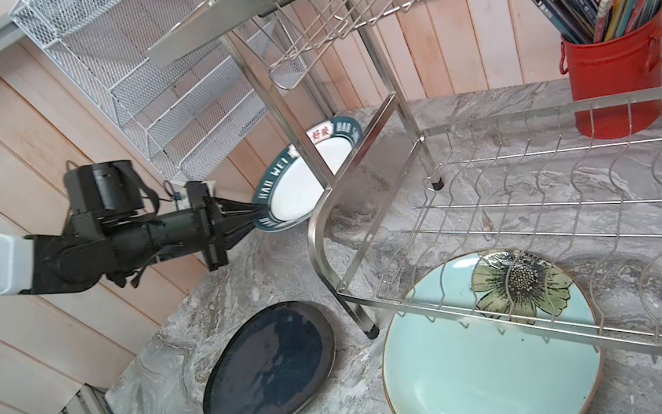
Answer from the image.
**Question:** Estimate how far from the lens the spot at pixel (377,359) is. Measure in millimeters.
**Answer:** 409

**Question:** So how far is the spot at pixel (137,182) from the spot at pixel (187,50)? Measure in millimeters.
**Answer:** 329

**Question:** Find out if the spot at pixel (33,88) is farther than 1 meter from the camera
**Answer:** nope

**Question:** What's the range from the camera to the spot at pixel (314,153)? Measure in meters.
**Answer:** 0.379

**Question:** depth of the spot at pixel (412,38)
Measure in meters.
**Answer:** 0.725

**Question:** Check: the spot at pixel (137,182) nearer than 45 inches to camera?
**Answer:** yep

